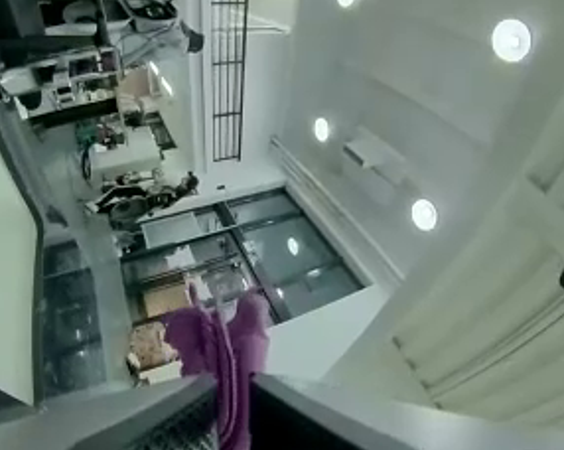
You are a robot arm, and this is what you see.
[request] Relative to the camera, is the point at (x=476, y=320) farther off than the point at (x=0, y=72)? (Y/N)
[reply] Y
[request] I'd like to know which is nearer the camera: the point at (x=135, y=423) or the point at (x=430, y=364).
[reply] the point at (x=135, y=423)
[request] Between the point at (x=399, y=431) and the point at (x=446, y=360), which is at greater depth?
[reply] the point at (x=446, y=360)
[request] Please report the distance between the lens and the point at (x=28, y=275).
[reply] 28.6 cm
